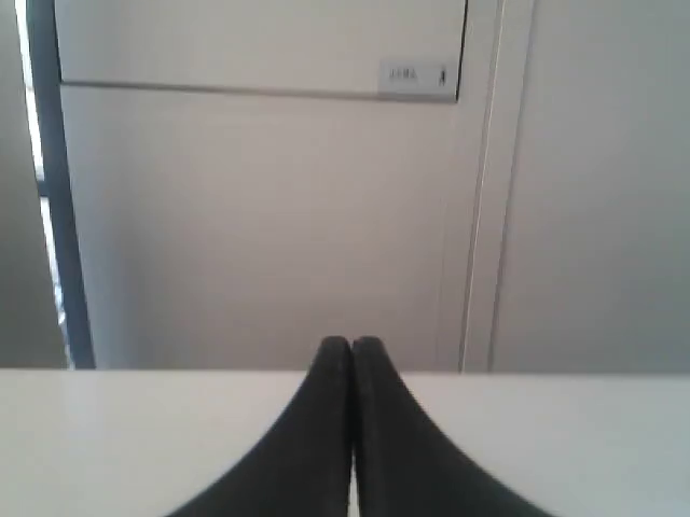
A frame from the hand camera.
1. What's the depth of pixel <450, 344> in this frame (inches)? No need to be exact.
Its depth is about 43 in.
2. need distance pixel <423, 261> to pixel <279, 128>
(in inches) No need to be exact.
I'd say 15 in.
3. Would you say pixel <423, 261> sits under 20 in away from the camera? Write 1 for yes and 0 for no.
0
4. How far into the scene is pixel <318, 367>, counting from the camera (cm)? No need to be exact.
It's 10 cm away.
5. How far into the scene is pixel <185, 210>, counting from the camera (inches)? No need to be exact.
Around 41 in.
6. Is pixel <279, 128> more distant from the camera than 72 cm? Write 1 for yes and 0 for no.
1
